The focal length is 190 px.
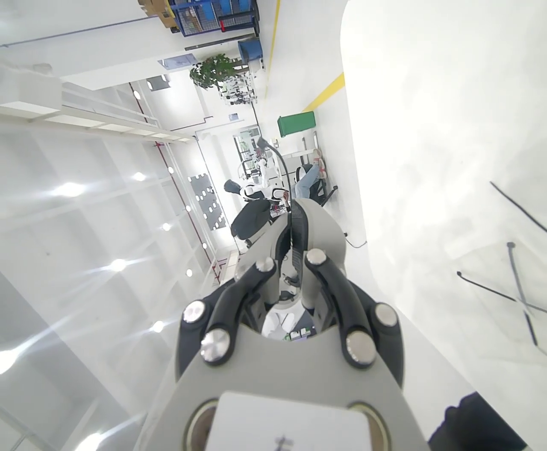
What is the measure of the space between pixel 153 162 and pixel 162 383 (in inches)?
222.78

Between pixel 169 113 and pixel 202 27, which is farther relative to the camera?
pixel 169 113

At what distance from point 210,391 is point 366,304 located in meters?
0.057

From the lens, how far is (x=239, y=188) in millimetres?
2865

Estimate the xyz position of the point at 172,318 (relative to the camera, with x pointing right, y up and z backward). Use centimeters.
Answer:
(-298.0, -272.8, -481.5)

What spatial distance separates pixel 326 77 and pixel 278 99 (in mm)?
2417

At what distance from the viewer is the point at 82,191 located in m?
3.789

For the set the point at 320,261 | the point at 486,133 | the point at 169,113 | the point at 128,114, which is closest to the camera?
the point at 320,261

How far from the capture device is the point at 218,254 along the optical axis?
693.2 cm

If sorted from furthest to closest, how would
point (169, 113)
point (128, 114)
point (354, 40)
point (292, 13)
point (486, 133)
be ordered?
point (169, 113)
point (128, 114)
point (292, 13)
point (354, 40)
point (486, 133)

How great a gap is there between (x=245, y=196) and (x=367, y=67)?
104.00 inches

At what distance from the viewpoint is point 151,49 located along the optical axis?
12.483ft

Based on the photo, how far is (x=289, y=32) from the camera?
2465 mm

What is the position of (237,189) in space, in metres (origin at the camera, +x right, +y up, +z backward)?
(-0.779, 0.322, -2.857)

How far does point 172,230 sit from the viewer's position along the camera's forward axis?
5.613m

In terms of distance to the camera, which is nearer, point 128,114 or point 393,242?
point 393,242

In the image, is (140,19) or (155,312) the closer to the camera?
(140,19)

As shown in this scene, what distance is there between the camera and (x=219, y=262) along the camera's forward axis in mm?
6883

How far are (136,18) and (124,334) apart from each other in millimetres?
6102

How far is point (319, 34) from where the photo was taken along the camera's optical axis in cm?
178.8

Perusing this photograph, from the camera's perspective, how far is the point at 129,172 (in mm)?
4886

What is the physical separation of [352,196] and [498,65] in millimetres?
1942

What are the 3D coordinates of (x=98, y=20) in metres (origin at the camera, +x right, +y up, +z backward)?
(-3.547, 3.544, -3.499)
